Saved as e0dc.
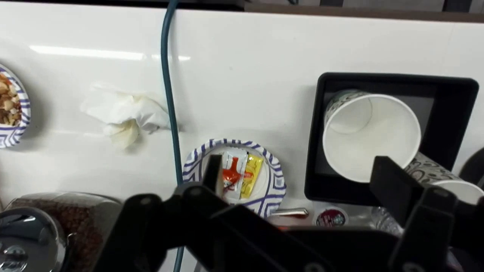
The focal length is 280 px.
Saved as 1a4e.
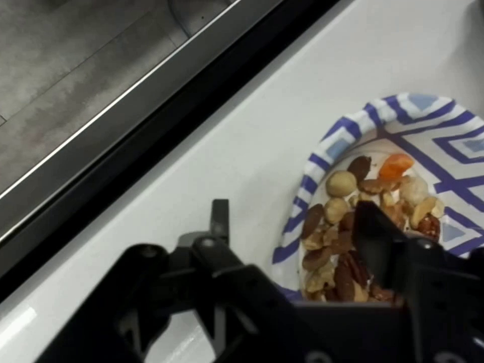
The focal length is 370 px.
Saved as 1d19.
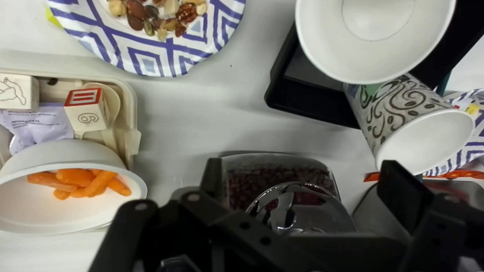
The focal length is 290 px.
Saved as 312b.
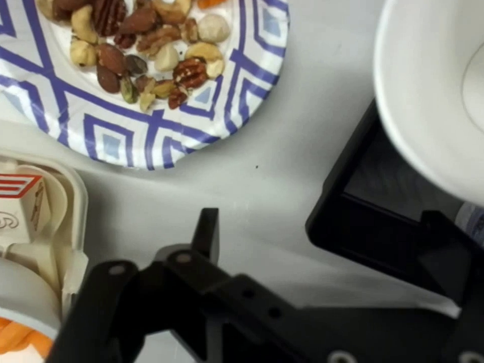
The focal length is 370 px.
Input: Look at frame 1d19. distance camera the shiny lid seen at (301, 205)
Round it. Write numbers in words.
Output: Eleven inches
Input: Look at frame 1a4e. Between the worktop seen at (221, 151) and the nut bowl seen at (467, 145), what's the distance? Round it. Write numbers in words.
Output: Five inches
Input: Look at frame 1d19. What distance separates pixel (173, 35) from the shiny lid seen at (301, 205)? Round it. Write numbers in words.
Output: Eight inches
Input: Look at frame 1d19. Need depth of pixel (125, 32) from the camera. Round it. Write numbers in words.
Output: Ten inches
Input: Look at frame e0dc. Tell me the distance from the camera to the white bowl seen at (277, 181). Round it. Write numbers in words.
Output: Sixteen inches
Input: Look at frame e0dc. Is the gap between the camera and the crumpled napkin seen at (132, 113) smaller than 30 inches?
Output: Yes
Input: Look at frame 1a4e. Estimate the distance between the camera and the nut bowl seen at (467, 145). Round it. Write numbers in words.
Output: Eight inches
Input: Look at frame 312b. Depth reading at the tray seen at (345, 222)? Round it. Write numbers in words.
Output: Nine inches
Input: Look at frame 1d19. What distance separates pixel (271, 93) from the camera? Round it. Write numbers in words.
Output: Eleven inches
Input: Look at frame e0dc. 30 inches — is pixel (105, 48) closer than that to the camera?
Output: Yes
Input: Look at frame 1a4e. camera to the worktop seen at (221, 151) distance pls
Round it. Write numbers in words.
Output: Seven inches
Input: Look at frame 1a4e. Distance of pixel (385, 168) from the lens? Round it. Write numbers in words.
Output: Eight inches
